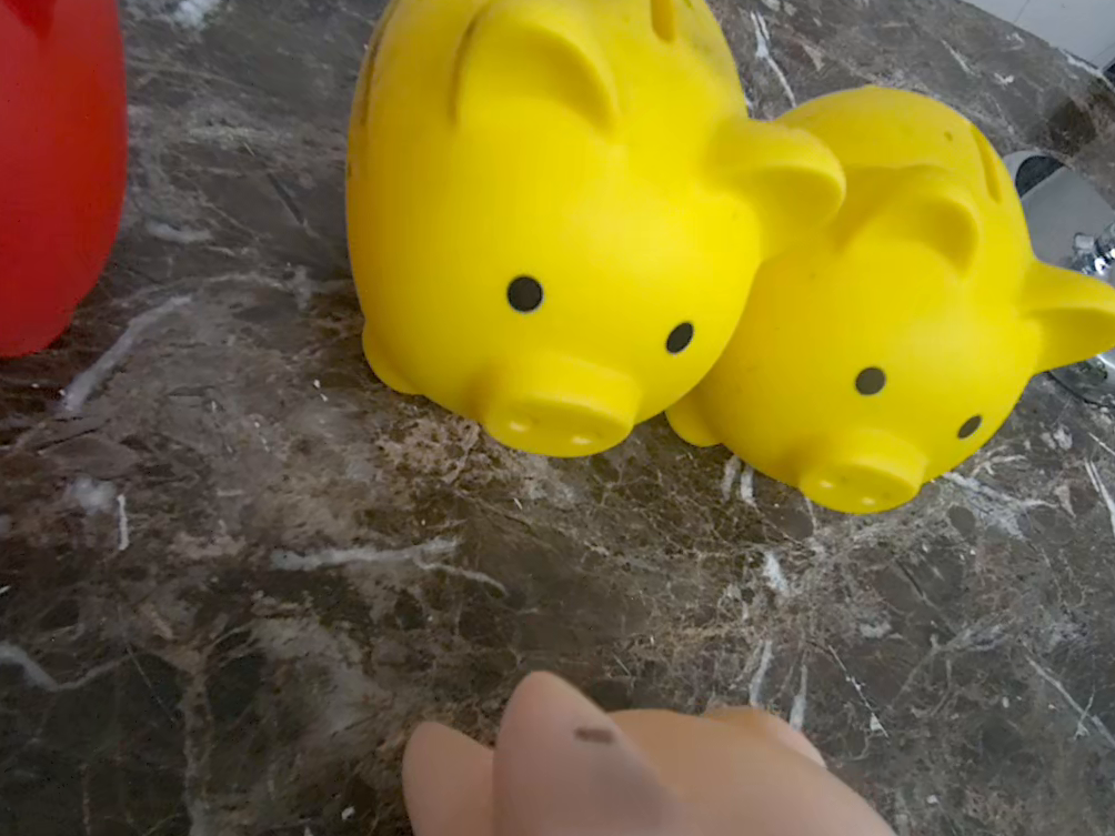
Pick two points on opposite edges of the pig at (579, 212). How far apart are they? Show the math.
Real size ≈ 9.8 cm
Edge pixels: (369, 45), (730, 332)
Apparent size = √((730 − 369)² + (332 − 45)²) = 461 px
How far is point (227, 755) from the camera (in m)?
0.16
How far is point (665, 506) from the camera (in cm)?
24.5
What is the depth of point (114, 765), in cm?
15.4
